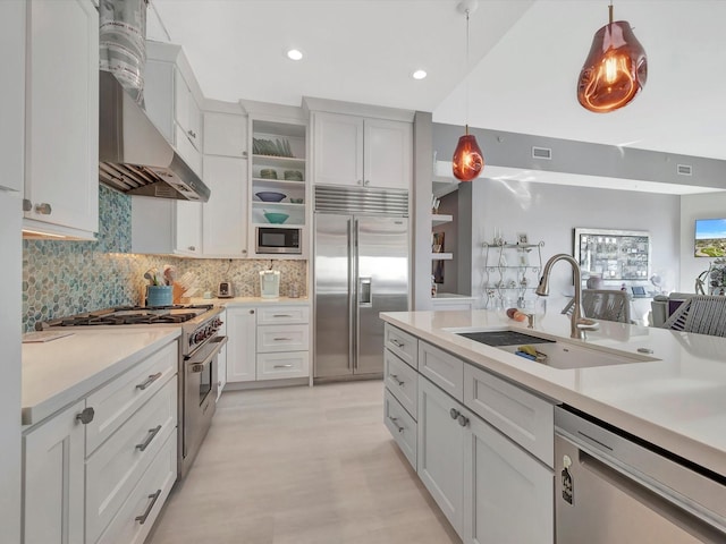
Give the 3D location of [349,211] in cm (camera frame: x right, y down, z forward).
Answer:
(-14, -65, 344)

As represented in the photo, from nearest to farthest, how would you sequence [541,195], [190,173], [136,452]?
[136,452], [190,173], [541,195]

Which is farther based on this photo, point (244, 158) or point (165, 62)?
point (244, 158)

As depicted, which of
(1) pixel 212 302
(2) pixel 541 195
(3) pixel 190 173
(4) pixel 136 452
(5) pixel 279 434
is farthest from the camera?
(2) pixel 541 195

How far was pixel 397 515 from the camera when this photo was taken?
159cm

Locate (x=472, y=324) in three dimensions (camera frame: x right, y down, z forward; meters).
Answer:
(0.58, 0.28, 1.73)

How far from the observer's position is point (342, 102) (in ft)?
11.1

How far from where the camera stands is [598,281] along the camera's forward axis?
18.9 ft

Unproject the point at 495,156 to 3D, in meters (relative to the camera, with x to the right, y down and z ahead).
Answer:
(1.84, -1.60, 4.50)

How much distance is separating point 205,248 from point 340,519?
108 inches

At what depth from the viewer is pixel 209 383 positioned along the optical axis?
2287 mm

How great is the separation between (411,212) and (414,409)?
2.38 meters

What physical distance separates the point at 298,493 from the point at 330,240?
223 centimetres

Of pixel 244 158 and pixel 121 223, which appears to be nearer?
pixel 121 223

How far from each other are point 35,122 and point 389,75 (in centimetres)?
267

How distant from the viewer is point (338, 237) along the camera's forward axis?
133 inches

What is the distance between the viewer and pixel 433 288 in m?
4.14

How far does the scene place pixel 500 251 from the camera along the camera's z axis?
212 inches

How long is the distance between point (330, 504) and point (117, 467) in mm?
1017

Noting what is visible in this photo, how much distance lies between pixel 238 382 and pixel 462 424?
2.61m

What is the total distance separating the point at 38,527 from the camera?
764mm

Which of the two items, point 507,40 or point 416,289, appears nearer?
point 507,40

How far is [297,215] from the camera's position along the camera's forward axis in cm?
387
